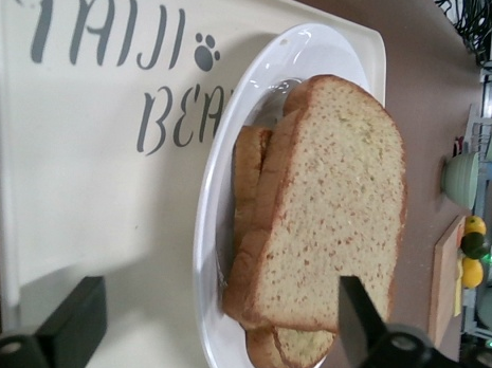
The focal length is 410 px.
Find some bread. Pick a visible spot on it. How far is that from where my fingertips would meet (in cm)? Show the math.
Where the fingertips would meet: at (222, 286), depth ≈ 16.4 cm
Bread: at (328, 217), depth ≈ 22.5 cm
Ahead = object depth - fingertip depth = 22.5 - 16.4 = 6.1 cm
Right of the fingertips ≈ 5.4 cm
Down from the fingertips ≈ -1.5 cm
Total distance = sqrt(ahead^2 + right^2 + down^2) = sqrt(6.1^2 + 5.4^2 + (-1.5)^2) = 8.3 cm
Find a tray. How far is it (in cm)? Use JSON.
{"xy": [122, 44], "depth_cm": 17.2}
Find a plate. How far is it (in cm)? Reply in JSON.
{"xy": [310, 50], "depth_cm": 25.0}
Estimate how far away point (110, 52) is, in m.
0.168
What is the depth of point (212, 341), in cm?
18.2
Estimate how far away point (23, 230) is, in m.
0.144
